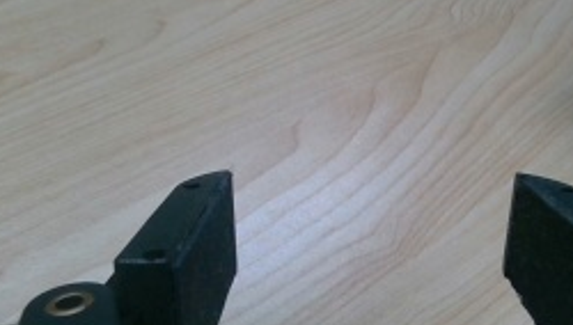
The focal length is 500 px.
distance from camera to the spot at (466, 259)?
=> 20.6 centimetres.
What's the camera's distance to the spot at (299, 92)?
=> 25.3 centimetres.
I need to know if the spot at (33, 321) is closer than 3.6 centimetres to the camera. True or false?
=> False.
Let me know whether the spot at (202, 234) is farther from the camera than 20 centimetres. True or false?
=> False.
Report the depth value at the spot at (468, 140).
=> 24.9 centimetres.
